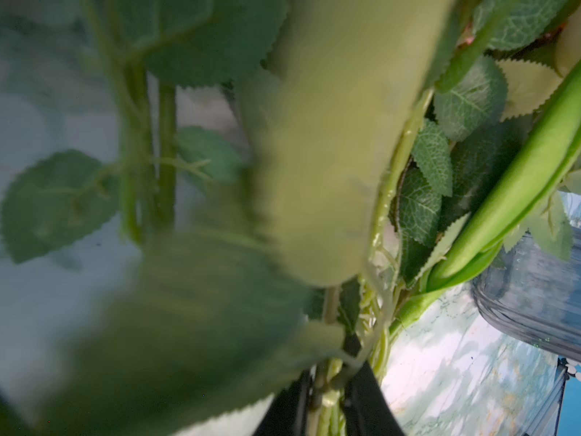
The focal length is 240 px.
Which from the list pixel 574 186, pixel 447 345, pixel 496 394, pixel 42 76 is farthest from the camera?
pixel 496 394

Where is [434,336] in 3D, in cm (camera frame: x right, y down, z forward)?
(12.2, 9.4, 19.6)

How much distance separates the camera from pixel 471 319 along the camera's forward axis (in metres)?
0.22

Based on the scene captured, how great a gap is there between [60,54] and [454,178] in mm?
141

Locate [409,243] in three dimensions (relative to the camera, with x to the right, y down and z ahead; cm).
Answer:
(5.6, 1.1, 10.9)

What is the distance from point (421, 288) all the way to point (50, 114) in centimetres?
15.2

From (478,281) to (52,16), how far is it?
28.9 centimetres

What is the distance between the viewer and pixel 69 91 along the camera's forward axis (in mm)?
77

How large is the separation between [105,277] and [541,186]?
163mm

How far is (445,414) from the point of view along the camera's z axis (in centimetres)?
22.6

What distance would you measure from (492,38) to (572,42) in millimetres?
32

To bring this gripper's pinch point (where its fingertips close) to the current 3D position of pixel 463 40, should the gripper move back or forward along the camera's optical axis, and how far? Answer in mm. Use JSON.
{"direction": "back", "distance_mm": 18}

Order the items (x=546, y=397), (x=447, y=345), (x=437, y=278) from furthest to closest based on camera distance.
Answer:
(x=546, y=397)
(x=447, y=345)
(x=437, y=278)

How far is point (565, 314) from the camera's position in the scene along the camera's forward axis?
15.3 cm

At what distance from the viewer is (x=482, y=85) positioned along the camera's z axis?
0.09 metres

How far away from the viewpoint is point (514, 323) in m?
0.18

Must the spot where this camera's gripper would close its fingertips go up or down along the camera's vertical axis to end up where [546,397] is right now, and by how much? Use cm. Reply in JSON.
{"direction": "down", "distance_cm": 27.9}

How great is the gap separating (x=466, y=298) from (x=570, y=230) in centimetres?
9.9

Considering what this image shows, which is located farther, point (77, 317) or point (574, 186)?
point (574, 186)

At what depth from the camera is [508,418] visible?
32.4 cm

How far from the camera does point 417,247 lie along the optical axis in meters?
0.11

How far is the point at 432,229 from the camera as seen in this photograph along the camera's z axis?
0.339ft

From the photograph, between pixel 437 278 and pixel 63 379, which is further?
pixel 437 278

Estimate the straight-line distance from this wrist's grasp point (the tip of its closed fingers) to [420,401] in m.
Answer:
0.17

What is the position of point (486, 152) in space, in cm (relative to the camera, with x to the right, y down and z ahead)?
(8.4, -2.6, 9.3)

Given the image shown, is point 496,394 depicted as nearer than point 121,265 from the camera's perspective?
No

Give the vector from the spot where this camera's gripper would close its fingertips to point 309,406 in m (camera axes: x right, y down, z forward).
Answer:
(-0.006, 0.013, -0.012)
